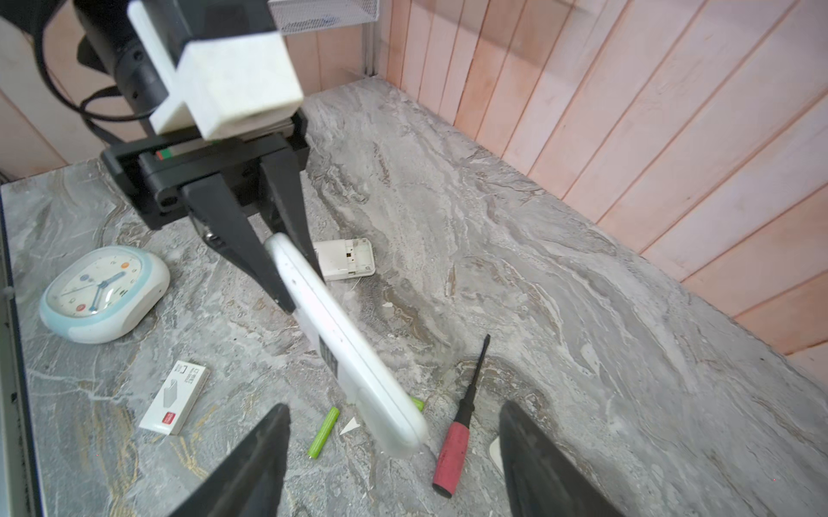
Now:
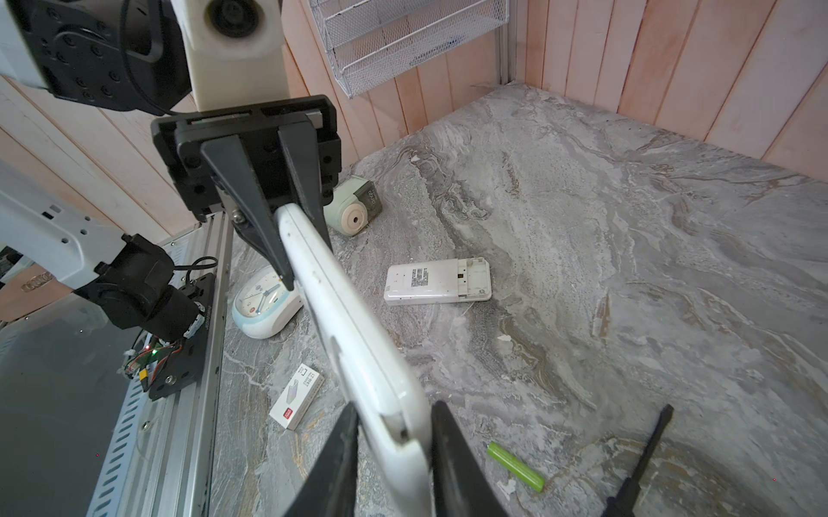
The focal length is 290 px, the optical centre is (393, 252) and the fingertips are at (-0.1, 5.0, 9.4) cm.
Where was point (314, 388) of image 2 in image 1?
[200, 384]
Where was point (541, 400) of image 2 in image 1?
[416, 348]
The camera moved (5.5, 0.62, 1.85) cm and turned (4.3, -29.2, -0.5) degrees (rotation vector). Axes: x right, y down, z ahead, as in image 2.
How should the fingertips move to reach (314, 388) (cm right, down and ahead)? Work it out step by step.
Match in image 1: (200, 384)
Lens distortion: small
With the camera's turn undone = (200, 384) rotated by (-4.3, 29.2, 0.5) degrees = (367, 385)
Parallax in x = 367 − 314 = 53 px
Pixels from centre = 367 − 393 = -26 px
Depth = (focal length × move right − pixels from centre × move ahead) / parallax = (290 × 5.5 − (-26) × 1.85) / 53 = (1595 − (-48.1)) / 53 = 1643.1 / 53 = 31.0 cm
Right of the camera ≈ -8.5 cm
Down from the camera ≈ 13.7 cm
From the fingertips = (right, down, depth) − fingertips = (-8.5, 13.7, 31.0) − (-0.1, 5.0, 9.4) = (-8.4, 8.7, 21.6) cm
Is that point where the fingertips would close? no
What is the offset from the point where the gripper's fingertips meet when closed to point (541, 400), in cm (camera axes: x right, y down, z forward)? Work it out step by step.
Match in image 1: (416, 348)
Lens distortion: small
With the camera's turn undone = (416, 348) rotated by (-4.3, 29.2, 0.5) degrees = (589, 397)
Parallax in x = 589 − 541 = 48 px
Pixels from centre = 589 − 393 = 196 px
Depth = (focal length × move right − pixels from centre × move ahead) / parallax = (290 × 5.5 − 196 × 1.85) / 48 = (1595 − 362.6) / 48 = 1232.4 / 48 = 25.7 cm
Right of the camera ≈ 13.1 cm
Down from the camera ≈ 12.4 cm
From the fingertips = (right, down, depth) − fingertips = (13.1, 12.4, 25.7) − (-0.1, 5.0, 9.4) = (13.2, 7.4, 16.3) cm
Is that point where the fingertips would close? no
